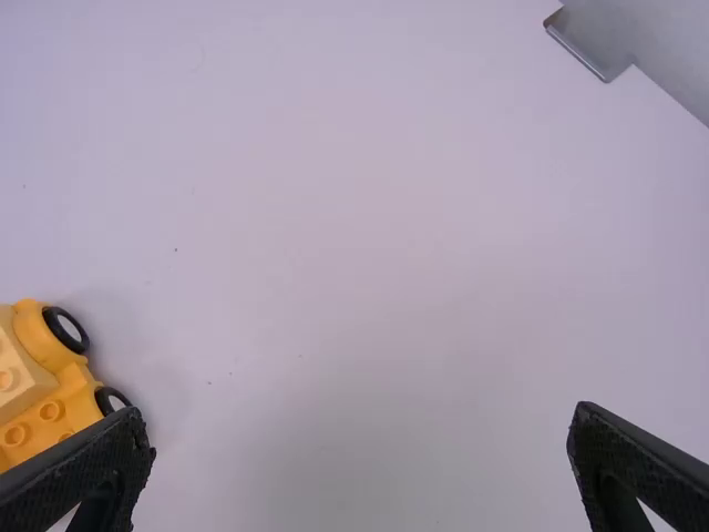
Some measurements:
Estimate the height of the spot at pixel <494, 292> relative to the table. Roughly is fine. about 0 cm
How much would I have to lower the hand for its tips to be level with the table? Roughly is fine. about 13 cm
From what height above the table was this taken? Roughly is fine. about 23 cm
